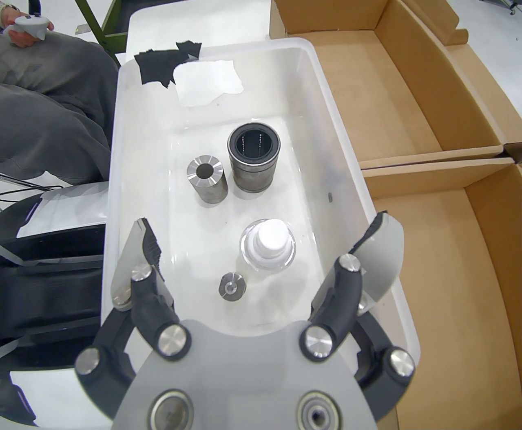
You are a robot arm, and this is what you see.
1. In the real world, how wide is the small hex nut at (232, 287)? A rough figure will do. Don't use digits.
twenty-three millimetres
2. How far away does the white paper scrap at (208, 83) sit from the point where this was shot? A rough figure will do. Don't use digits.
two hundred twenty-two millimetres
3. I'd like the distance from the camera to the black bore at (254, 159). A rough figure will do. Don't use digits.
one hundred eighty-six millimetres
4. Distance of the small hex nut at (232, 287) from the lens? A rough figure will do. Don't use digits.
one hundred seventy-three millimetres
